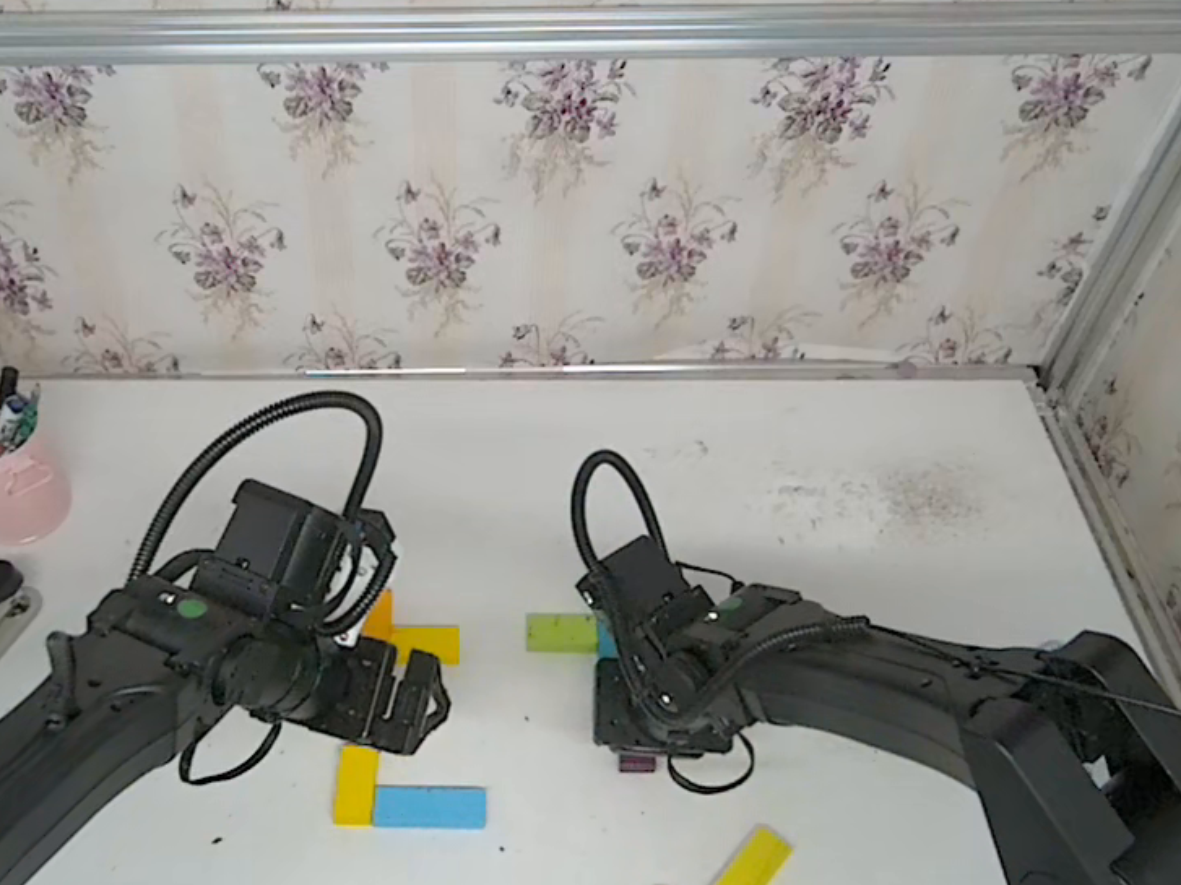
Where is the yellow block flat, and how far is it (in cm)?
(354, 768), 95.8 cm
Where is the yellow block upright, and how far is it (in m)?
(445, 642), 1.039 m
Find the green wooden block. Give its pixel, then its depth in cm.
(546, 632), 102.2 cm
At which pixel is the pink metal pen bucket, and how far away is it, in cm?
(23, 496), 104.8 cm
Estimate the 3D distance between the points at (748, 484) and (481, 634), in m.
0.315
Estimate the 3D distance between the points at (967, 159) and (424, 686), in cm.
74.5
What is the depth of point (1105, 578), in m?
1.089
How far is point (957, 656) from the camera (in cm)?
58.2
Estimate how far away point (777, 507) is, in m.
1.138
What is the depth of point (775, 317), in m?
1.258
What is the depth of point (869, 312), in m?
1.254
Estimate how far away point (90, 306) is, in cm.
121.3
